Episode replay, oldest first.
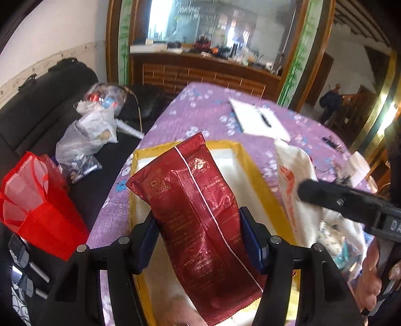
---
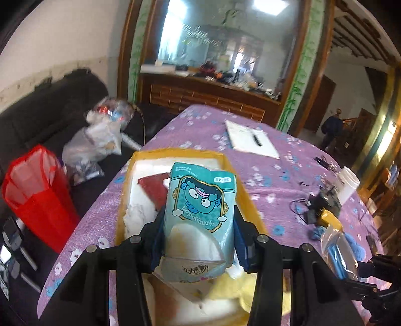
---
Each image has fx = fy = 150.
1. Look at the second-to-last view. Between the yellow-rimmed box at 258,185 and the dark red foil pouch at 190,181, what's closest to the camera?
Looks like the dark red foil pouch.
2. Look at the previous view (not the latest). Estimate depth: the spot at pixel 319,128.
It's 22.4 inches away.
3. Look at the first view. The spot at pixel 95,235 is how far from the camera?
Looks like 6.4 inches.
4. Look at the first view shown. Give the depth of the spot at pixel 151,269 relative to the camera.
It's roughly 6.0 inches from the lens.
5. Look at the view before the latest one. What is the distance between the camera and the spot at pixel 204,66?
The spot at pixel 204,66 sits about 36.7 inches away.
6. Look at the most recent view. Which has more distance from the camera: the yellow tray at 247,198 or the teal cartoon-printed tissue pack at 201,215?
The yellow tray.
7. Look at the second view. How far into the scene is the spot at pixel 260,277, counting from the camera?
Around 2.1 inches.
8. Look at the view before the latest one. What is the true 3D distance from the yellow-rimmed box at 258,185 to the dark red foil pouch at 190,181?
Close to 6.2 inches.
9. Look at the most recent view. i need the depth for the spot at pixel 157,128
It's 42.7 inches away.
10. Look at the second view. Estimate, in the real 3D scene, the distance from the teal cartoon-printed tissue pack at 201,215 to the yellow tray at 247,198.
6.5 inches
